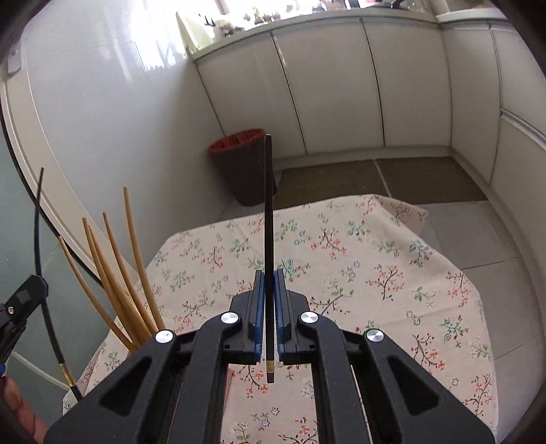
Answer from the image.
Roughly how far is the surface at (203,156) from the surface at (281,235) in the actual scene in centimetres?
Answer: 68.5 cm
please estimate depth for the surface at (374,63)
I need it in centimetres.
Answer: 60.5 cm
Let me know the depth of the surface at (203,156). I need it in centimetres.
Answer: 86.8 cm
What's the depth to the surface at (281,235) in centimetres?
Answer: 35.0 cm
how far apart the surface at (424,172) and the surface at (439,233)
I need it in centimetres.
Answer: 38.5 cm
What is the distance between the camera and the surface at (240,236) in centimetres?
Answer: 38.6 cm
How far back from the lens is the surface at (424,172) in centimetres?
Answer: 75.6 cm
distance camera the surface at (217,68)
I need it in centimetres.
Answer: 77.2 cm
